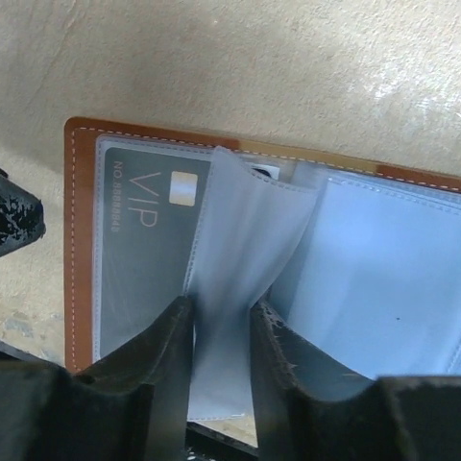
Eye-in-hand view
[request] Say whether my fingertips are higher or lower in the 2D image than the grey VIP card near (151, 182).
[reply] lower
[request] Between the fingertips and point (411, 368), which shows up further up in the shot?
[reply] the fingertips
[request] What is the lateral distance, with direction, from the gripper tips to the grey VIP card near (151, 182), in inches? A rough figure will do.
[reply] 1 inch left
